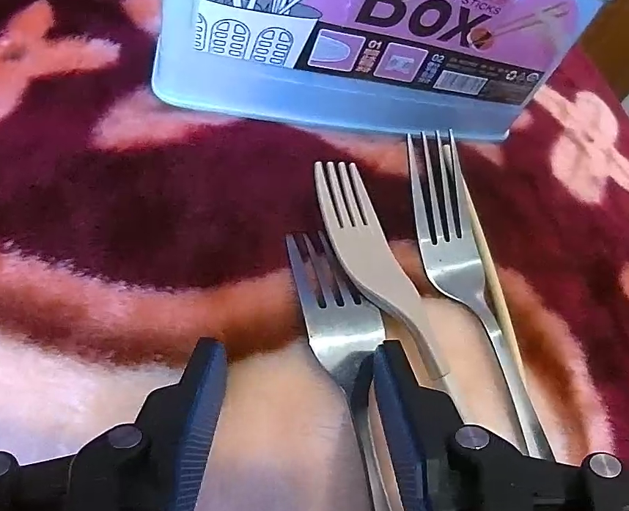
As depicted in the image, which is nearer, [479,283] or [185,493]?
[185,493]

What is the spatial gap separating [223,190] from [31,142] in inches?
3.01

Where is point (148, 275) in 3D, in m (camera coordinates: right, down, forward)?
(-0.049, 0.006, 0.128)

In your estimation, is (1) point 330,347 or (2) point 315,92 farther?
(2) point 315,92

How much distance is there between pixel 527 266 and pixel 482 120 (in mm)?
81

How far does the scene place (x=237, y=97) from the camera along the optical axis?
0.177 metres

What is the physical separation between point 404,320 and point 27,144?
0.481 feet

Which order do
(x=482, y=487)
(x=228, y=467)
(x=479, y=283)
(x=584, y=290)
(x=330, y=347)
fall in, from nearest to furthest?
(x=482, y=487), (x=228, y=467), (x=330, y=347), (x=479, y=283), (x=584, y=290)

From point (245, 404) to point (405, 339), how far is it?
0.179 ft

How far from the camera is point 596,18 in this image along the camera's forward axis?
1150 millimetres

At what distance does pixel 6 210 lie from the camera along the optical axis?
122 mm

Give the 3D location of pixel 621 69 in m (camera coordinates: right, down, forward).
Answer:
(1.078, -0.631, 1.216)

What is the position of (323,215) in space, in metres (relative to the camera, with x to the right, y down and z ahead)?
(0.003, -0.013, 0.148)

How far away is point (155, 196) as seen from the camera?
0.143m

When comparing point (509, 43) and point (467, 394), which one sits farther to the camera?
point (509, 43)

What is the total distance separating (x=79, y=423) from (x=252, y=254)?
0.074 m

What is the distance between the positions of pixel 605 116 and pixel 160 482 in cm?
38.2

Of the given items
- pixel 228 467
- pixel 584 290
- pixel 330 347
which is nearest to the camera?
pixel 228 467

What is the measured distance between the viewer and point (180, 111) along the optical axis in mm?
173

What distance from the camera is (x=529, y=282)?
17.2 cm

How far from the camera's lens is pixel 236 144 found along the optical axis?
0.169 metres

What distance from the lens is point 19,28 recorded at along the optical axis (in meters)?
0.172

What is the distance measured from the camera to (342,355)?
129mm
